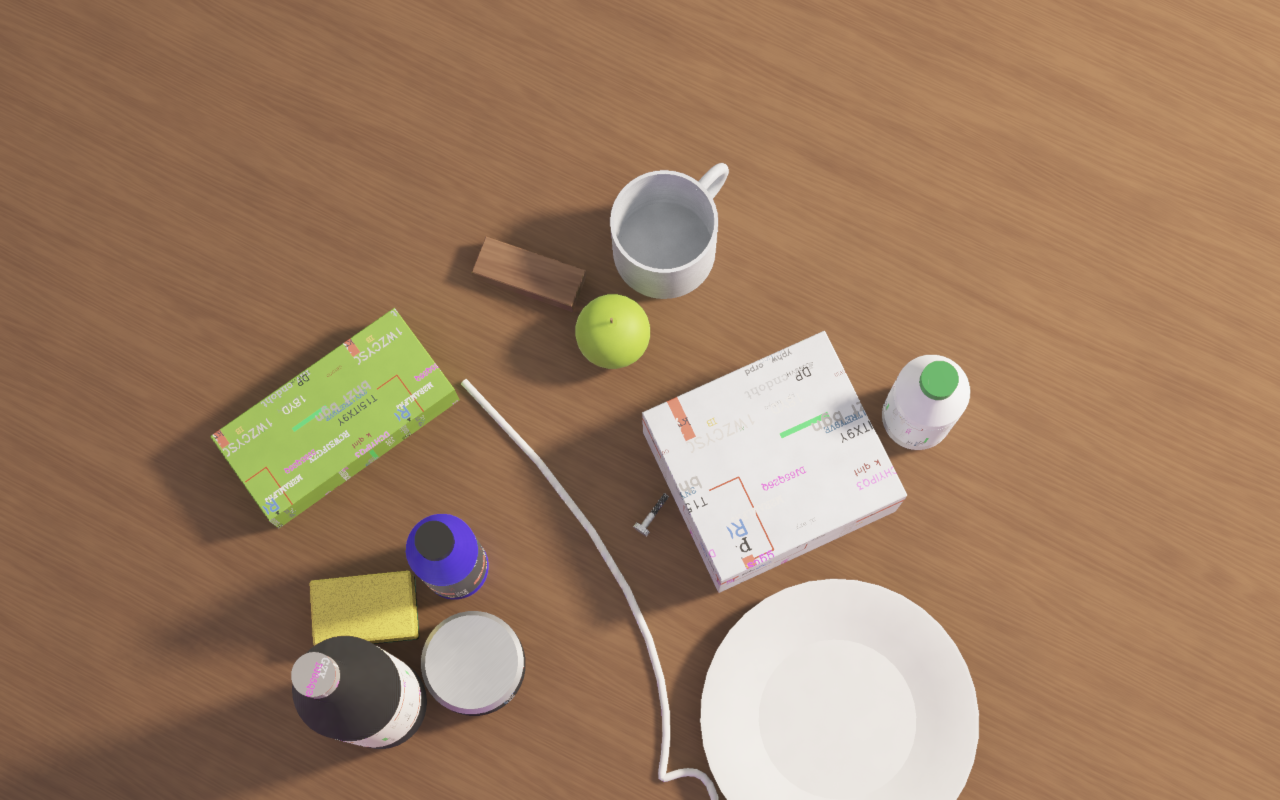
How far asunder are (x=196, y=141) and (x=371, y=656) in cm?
56.4

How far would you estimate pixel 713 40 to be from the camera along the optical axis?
1.628 meters

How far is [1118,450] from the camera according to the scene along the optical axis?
153.5 cm

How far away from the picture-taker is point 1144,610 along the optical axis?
4.931 feet

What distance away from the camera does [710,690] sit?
147.1 centimetres

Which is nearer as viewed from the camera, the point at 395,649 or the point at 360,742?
the point at 360,742

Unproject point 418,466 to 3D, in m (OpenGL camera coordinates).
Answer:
(-0.192, -0.058, -1.540)

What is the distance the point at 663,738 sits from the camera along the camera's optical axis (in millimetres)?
1478

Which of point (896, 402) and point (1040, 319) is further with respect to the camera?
point (1040, 319)

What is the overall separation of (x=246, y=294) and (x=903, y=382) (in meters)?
0.585

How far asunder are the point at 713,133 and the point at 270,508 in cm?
51.6

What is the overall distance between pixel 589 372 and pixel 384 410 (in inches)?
7.19

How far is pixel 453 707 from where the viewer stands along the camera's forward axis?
1.458 metres

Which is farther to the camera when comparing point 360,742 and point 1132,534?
point 1132,534

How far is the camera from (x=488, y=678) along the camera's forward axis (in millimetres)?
1462

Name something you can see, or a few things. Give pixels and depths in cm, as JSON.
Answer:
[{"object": "can", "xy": [473, 663], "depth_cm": 146.5}, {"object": "box", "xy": [772, 461], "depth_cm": 145.7}]

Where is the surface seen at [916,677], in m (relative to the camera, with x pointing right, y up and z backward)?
(0.232, -0.232, -1.485)

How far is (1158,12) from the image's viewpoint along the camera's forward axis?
1629 mm
